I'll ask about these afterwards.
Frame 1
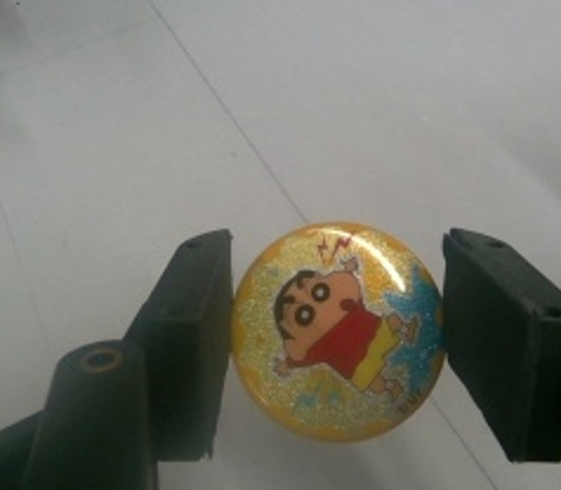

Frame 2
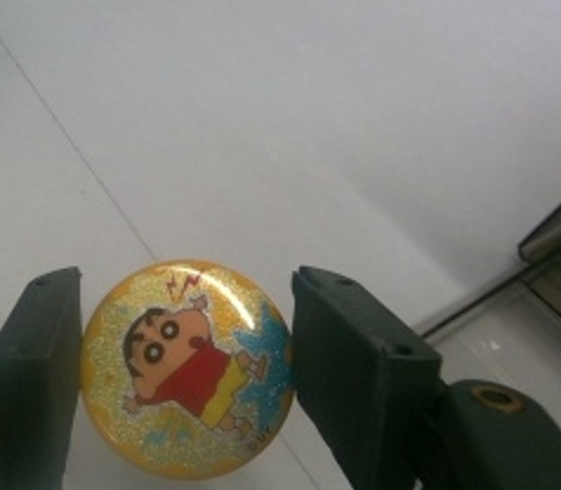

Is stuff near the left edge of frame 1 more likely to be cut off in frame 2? yes
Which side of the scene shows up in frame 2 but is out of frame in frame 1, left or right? right
